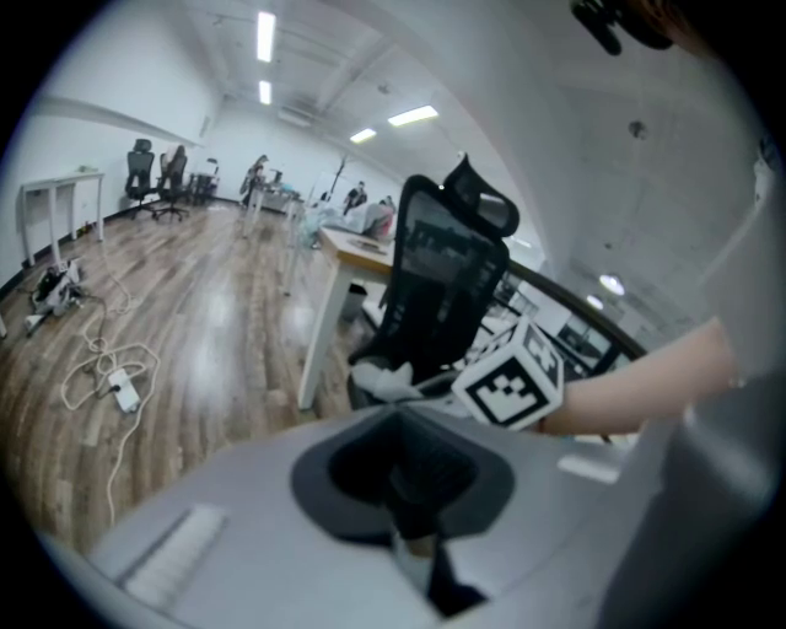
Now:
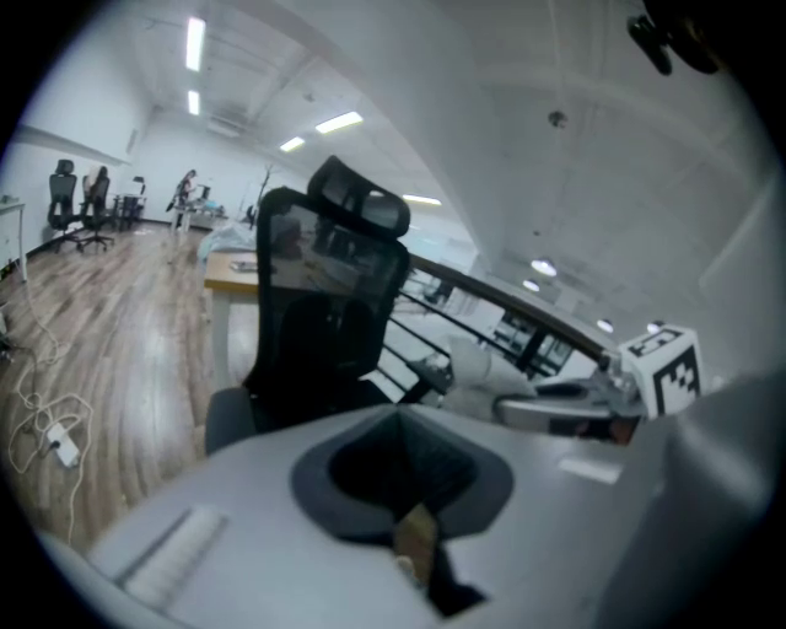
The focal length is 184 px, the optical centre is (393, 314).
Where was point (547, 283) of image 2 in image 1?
[611, 302]
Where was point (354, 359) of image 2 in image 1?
[447, 346]
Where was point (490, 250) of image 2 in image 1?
[558, 257]
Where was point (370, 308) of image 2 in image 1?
[471, 300]
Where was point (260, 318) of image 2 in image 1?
[387, 296]
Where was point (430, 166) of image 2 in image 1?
[508, 166]
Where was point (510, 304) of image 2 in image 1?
[591, 316]
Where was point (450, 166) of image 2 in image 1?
[528, 167]
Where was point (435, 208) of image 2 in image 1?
hidden
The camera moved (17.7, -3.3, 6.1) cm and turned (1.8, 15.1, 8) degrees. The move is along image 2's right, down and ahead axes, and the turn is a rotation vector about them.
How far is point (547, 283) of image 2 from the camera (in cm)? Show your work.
In image 1: (611, 302)
Lens distortion: too large to triangulate
Estimated depth ≈ 475.9 cm
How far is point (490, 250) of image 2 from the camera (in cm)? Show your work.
In image 1: (558, 257)
Lens distortion: too large to triangulate
Estimated depth ≈ 439.9 cm
